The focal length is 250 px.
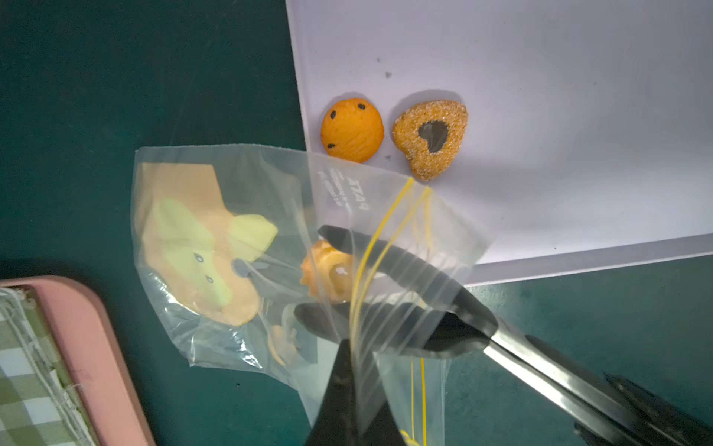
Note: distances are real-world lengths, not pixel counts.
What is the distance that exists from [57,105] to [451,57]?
0.26 meters

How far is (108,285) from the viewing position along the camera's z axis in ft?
0.65

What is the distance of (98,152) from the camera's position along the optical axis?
0.564ft

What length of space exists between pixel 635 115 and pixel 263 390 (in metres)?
0.37

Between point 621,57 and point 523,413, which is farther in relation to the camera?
point 523,413

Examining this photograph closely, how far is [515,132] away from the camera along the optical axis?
0.18 m

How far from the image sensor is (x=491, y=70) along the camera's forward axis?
17.1cm

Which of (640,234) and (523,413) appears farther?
(523,413)

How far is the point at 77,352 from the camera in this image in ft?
0.67

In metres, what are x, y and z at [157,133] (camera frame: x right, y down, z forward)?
(-0.133, -0.052, 0.171)

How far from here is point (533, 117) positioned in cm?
18.0

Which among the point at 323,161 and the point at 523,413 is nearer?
the point at 323,161

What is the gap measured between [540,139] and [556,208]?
0.179 ft

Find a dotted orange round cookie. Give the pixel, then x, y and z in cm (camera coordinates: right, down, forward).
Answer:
(351, 129), at (-0.1, -5.3, 16.7)

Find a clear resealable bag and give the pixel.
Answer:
[231, 193]

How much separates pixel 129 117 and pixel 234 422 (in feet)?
0.85

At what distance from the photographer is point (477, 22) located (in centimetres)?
16.3

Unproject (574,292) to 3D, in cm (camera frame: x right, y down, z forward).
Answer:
(19.7, 6.5, 22.2)

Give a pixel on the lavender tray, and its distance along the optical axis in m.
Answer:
(540, 116), 0.180 m

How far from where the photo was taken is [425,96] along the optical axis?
17.3 centimetres
